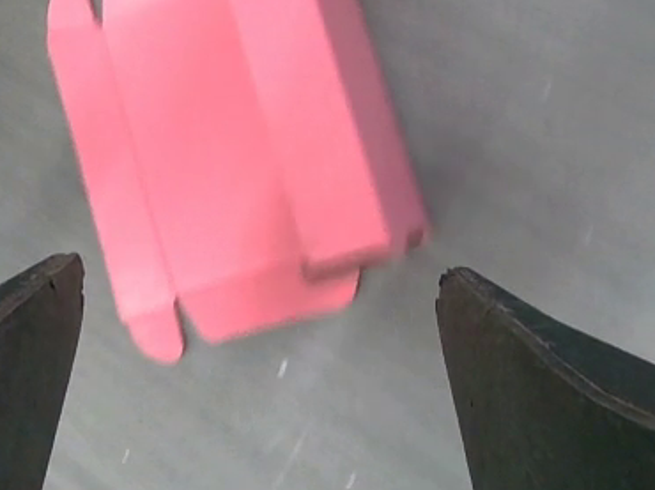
**What depth would a depth sensor at the camera report for the spot at pixel (315, 29)?**
The camera's distance to the spot at pixel (315, 29) comes out to 18.2 cm.

**What depth would a depth sensor at the camera report for the spot at pixel (367, 184)?**
The camera's distance to the spot at pixel (367, 184) comes out to 18.1 cm.

**What depth would a depth sensor at the camera report for the spot at pixel (193, 46)?**
The camera's distance to the spot at pixel (193, 46) comes out to 27.0 cm.

**What depth would a depth sensor at the camera report for the spot at pixel (362, 59)?**
The camera's distance to the spot at pixel (362, 59) comes out to 22.7 cm.

**What depth would a depth sensor at the camera report for the spot at pixel (94, 154)?**
The camera's distance to the spot at pixel (94, 154) comes out to 28.0 cm.

**What depth would a depth sensor at the camera report for the spot at pixel (353, 186)?**
The camera's distance to the spot at pixel (353, 186) comes out to 18.2 cm.

**What distance separates the spot at pixel (25, 368) from the camera?**
From the lens, the spot at pixel (25, 368) is about 11.4 cm away.

**I'd like to know the distance between the spot at pixel (193, 46) and the spot at pixel (25, 368).**
The segment joining the spot at pixel (193, 46) and the spot at pixel (25, 368) has a length of 18.6 cm.

